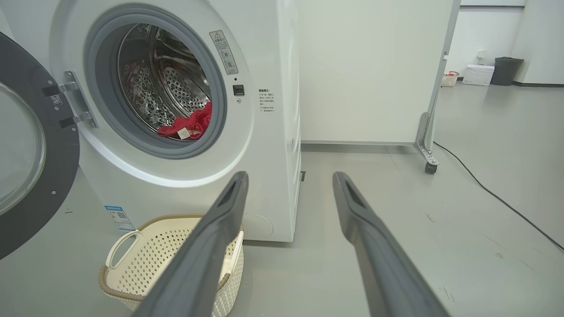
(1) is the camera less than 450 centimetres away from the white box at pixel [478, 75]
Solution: Yes.
